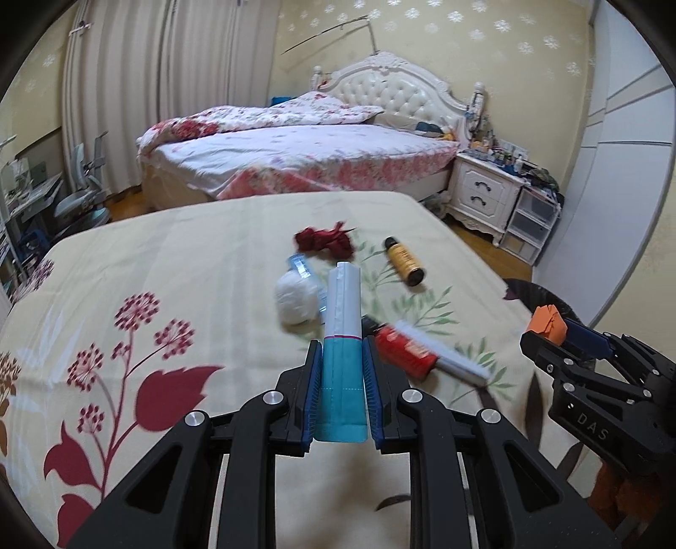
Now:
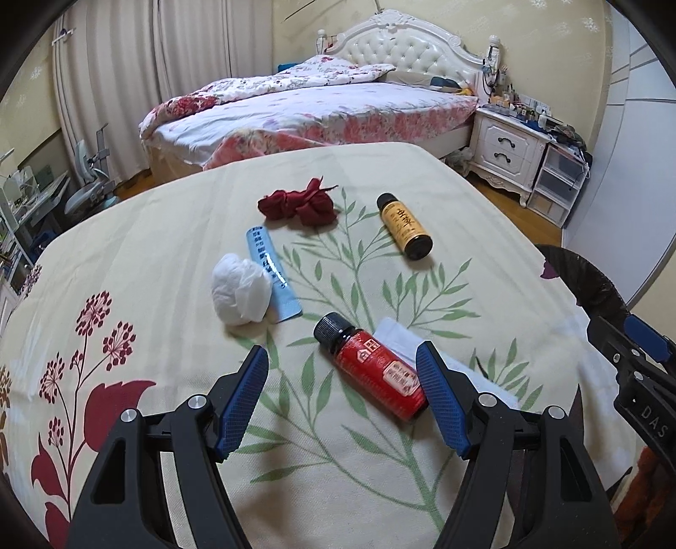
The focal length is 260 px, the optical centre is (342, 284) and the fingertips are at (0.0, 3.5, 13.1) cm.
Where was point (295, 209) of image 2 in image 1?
[326, 244]
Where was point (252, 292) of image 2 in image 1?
[312, 298]
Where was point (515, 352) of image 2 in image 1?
[485, 345]
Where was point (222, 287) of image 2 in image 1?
[290, 293]
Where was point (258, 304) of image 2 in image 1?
[314, 308]
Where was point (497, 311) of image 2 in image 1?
[472, 320]
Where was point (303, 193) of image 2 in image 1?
[332, 232]
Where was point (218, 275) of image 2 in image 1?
[286, 285]
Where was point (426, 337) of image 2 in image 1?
[425, 333]
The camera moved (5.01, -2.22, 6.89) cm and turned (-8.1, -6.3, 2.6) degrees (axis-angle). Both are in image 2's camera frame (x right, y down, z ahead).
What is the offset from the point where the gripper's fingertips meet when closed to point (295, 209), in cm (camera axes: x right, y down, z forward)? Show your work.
Same point in image 1: (326, 244)
Lens distortion: small
With the camera's turn undone = (326, 244) rotated by (8.1, 6.3, -2.6) degrees = (352, 205)
Parallax in x = 352 − 295 = 57 px
Pixels from centre = 352 − 342 = 10 px
Depth = (focal length × move right − pixels from centre × move ahead) ÷ parallax = (260 × 5.01 − 10 × 6.89) ÷ 57 = (1302.6 − 68.9) ÷ 57 = 1233.7 ÷ 57 = 21.6 cm
Right of the camera ≈ -4.0 cm
Down from the camera ≈ -6.5 cm
Offset = (right, down, depth) − fingertips = (-4.0, -6.5, 21.6) − (0.0, 3.5, 13.1) = (-4.0, -10.0, 8.5) cm
Would the fingertips close on that exact spot? no
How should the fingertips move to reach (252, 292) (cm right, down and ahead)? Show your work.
Same point in image 1: (312, 298)
Lens distortion: small
With the camera's turn undone = (312, 298) rotated by (8.1, 6.3, -2.6) degrees = (341, 262)
Parallax in x = 341 − 252 = 89 px
Pixels from centre = 341 − 342 = -1 px
Depth = (focal length × move right − pixels from centre × move ahead) ÷ parallax = (260 × 5.01 − (-1) × 6.89) ÷ 89 = (1302.6 − (-6.89)) ÷ 89 = 1309.49 ÷ 89 = 14.7 cm
Right of the camera ≈ -5.3 cm
Down from the camera ≈ 0.5 cm
Offset = (right, down, depth) − fingertips = (-5.3, 0.5, 14.7) − (0.0, 3.5, 13.1) = (-5.3, -3.0, 1.6) cm
Would the fingertips close on that exact spot? no
